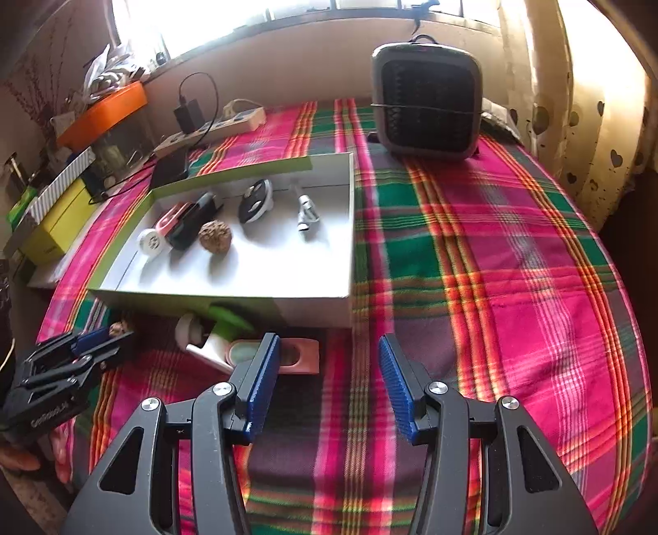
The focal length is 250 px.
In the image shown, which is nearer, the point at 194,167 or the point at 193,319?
the point at 193,319

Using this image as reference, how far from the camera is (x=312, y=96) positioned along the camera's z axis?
447 mm

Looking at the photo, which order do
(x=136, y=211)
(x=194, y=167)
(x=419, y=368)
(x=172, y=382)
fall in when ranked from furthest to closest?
1. (x=194, y=167)
2. (x=136, y=211)
3. (x=172, y=382)
4. (x=419, y=368)

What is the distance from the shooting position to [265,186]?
200 millimetres

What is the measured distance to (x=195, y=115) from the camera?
0.373 m

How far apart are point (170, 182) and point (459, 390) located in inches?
15.77

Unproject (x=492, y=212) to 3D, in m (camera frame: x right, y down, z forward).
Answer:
(0.144, -0.056, 0.182)

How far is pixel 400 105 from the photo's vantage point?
200mm

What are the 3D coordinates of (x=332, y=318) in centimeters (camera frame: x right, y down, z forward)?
(0.3, 2.2, 13.1)

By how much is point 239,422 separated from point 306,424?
0.195 ft

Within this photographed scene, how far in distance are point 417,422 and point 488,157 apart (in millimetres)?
311

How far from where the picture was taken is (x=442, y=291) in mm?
147

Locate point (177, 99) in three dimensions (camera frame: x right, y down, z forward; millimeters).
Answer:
(-368, -432, 425)

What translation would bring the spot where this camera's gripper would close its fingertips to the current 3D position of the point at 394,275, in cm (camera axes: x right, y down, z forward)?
(4.2, -3.7, 2.9)

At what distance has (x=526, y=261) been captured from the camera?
0.486 ft

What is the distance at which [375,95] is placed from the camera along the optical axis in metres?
0.207

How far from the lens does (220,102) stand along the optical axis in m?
0.450

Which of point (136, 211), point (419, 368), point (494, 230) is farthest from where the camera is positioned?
point (136, 211)

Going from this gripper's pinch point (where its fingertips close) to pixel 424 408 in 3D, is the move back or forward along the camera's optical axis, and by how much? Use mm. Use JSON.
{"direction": "back", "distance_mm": 60}

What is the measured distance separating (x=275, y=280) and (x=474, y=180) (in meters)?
0.215

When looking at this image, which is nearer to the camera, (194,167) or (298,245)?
(298,245)

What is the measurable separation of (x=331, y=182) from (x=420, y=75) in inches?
5.52

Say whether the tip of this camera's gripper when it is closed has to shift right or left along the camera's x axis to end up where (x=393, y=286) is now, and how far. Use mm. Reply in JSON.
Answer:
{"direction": "right", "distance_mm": 40}

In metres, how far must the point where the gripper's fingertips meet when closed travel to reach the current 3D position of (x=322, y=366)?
0.013

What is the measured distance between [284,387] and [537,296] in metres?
0.175

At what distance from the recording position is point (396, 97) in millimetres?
195
